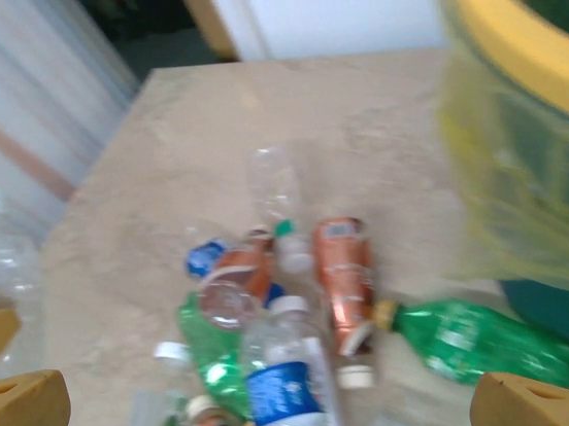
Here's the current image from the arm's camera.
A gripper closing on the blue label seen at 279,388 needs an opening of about 47 mm.
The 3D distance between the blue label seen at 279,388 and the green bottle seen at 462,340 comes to 157 mm.
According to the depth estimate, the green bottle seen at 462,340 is 336 mm from the camera.
